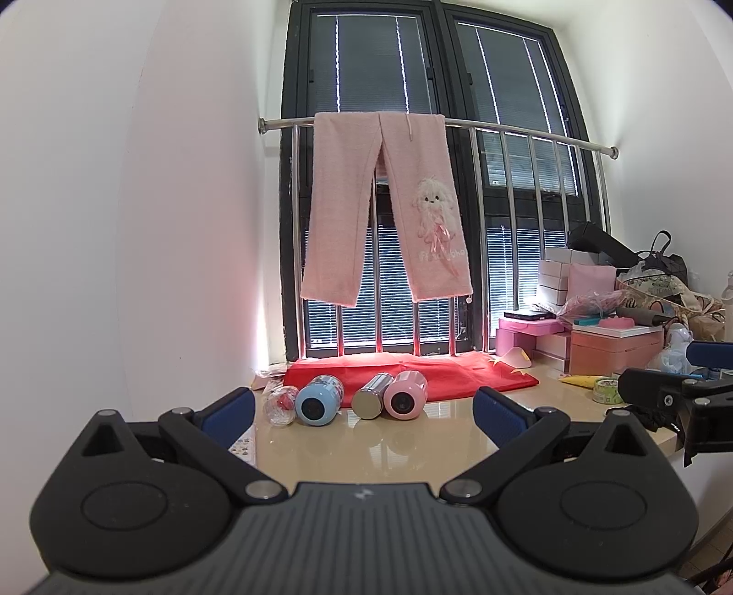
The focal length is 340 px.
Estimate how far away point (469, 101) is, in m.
1.22
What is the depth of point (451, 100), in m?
1.21
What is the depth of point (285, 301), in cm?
120.0
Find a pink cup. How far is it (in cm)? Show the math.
Location: (406, 397)
Edges: (384, 395), (426, 395)
Size in the image = 426 − 384 = 42 px
Physical size ≈ 8.2 cm
Depth = focal length × physical size ÷ size in the image = 340 × 8.2 ÷ 42 = 66.4 cm
